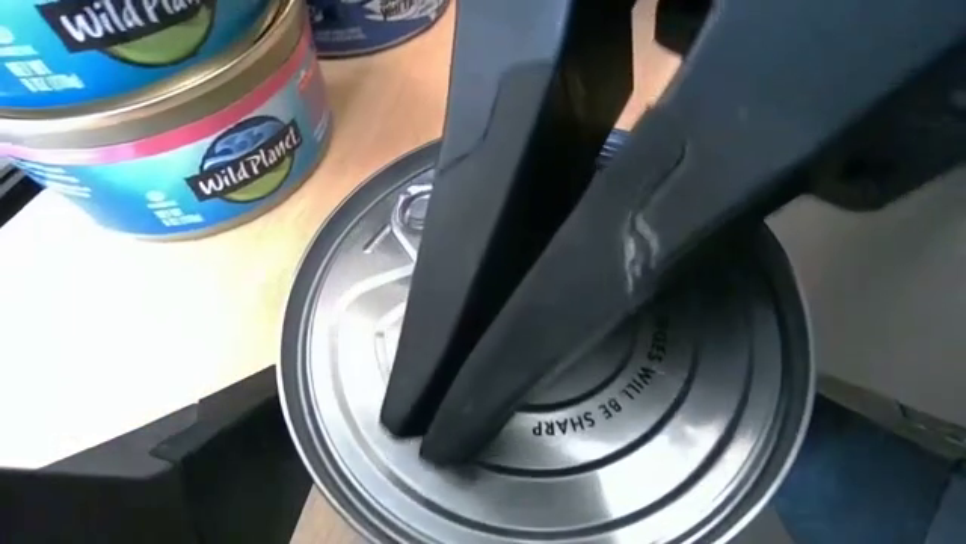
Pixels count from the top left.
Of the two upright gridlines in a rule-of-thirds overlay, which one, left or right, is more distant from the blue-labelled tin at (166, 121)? Right
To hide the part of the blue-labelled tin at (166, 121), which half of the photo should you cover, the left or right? Left
